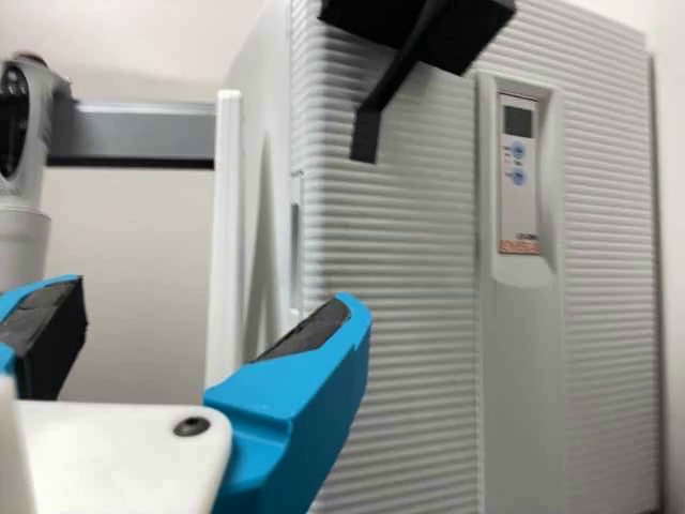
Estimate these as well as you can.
- pixel x=123, y=356 depth (from camera) (inches): 39.2
- depth reading for pixel x=575, y=343 (inches): 14.4
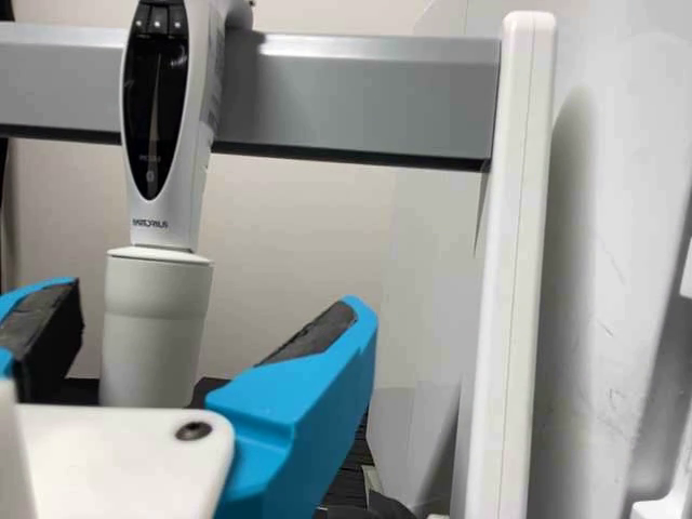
- pixel x=220, y=315 depth (from camera) (inches): 37.7
- depth reading for pixel x=497, y=340 (inches): 6.6
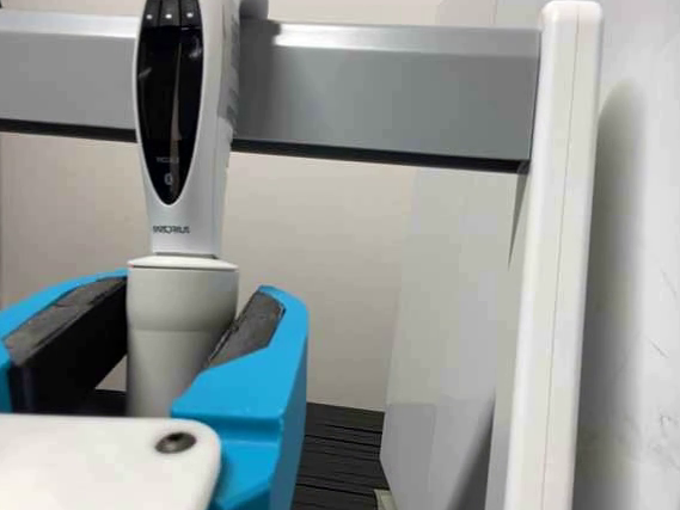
- pixel x=368, y=98 depth (from camera) (inches): 7.6
- depth reading for pixel x=513, y=270 (inches): 7.4
